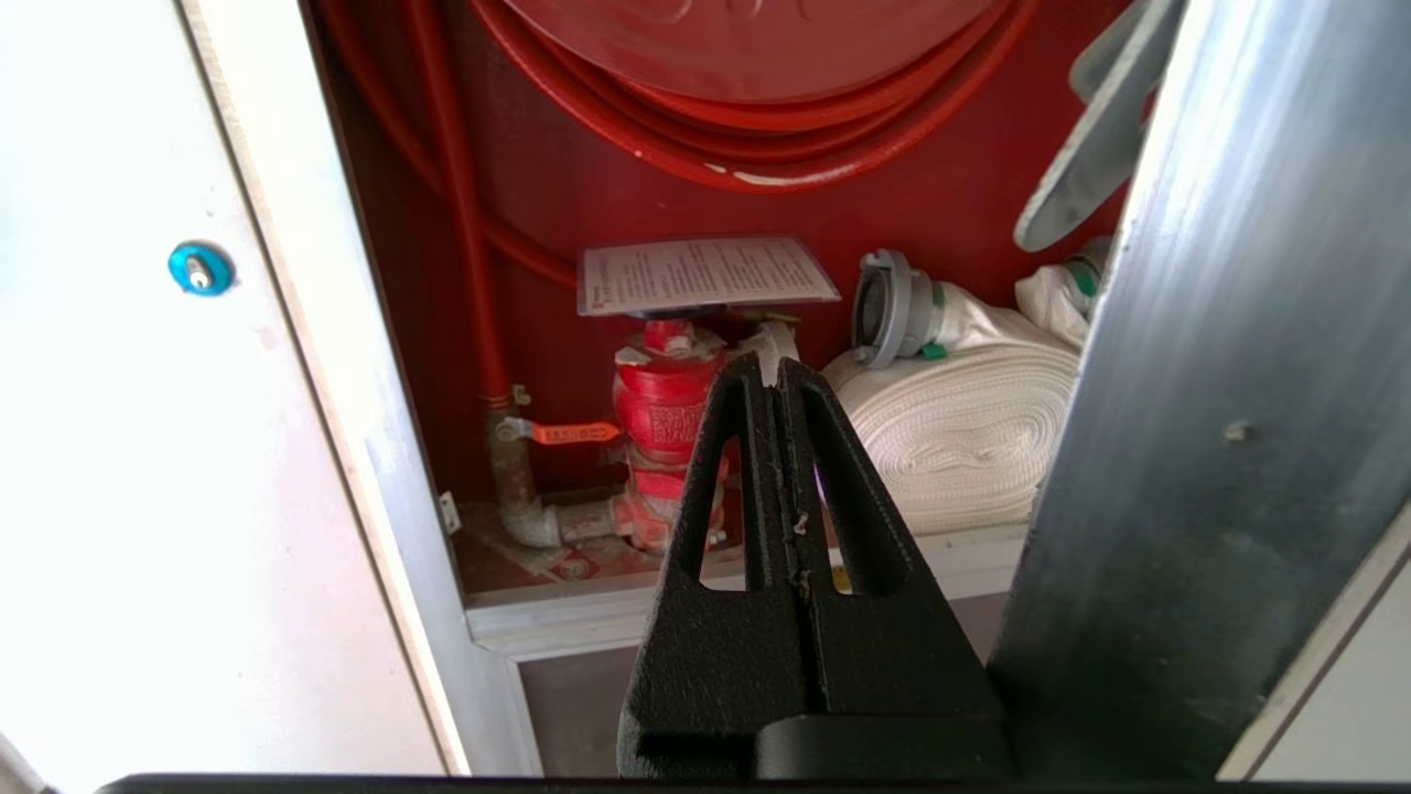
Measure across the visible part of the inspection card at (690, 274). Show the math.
True size ≈ 19.7 cm
Edge pixels: (579, 281), (819, 266)
Size in pixels = √((819 - 579)² + (281 - 266)²) = 240 px
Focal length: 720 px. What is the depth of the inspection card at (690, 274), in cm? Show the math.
Depth = focal length × true size / size in pixels = 720 × 19.7 / 240 = 59.1 cm
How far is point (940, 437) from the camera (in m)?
0.680
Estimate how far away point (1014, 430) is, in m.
0.685
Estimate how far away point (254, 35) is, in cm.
38.0
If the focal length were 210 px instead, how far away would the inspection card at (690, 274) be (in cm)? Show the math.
Depth = focal length × true size / size in pixels = 210 × 19.7 / 240 = 17.2 cm
